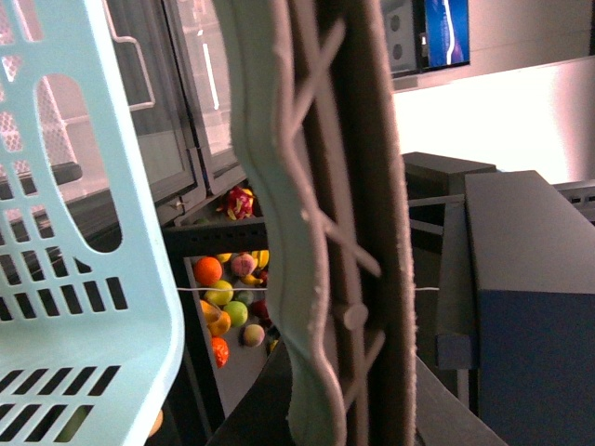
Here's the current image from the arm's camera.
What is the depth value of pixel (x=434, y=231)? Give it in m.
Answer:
About 0.489 meters.
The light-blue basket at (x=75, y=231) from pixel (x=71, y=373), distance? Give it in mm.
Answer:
Estimated: 85 millimeters.
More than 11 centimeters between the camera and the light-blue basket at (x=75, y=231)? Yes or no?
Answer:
yes
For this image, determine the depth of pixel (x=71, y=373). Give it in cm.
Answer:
Depth: 22.0 centimeters.
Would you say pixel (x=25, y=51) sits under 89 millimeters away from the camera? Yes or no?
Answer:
no
